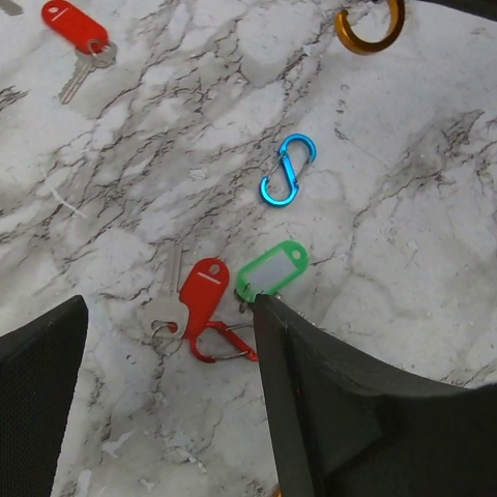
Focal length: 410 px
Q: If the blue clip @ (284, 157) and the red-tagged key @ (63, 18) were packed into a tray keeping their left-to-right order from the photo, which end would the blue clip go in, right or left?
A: right
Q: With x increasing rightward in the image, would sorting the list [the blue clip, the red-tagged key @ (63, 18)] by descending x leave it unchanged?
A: yes
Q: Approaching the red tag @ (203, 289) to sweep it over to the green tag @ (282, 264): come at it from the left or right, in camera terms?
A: left
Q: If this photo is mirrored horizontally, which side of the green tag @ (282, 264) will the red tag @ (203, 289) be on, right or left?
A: right
